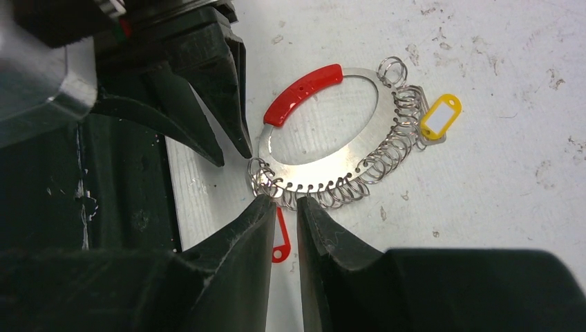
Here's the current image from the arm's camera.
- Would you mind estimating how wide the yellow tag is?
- 2.2 cm
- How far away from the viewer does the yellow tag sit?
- 25.6 cm
